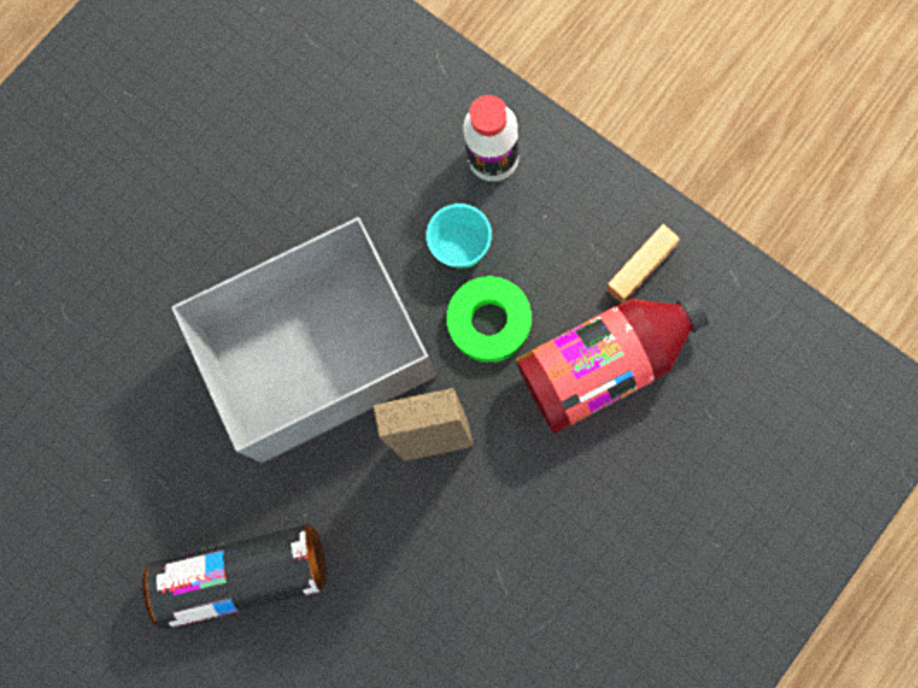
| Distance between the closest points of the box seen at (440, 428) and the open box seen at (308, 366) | 3.0 cm |
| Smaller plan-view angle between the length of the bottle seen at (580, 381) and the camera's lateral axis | 27° |
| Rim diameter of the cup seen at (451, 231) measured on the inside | 5.0 cm |
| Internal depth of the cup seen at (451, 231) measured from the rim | 3.3 cm |
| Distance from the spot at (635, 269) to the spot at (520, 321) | 10.6 cm |
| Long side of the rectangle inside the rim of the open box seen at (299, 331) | 15.8 cm |
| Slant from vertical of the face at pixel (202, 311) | 0° |
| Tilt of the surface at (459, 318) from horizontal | 1° |
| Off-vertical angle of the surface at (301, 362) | 90° |
